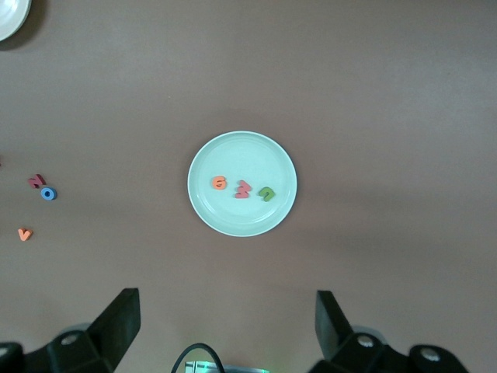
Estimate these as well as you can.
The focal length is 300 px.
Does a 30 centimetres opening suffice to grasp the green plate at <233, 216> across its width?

yes

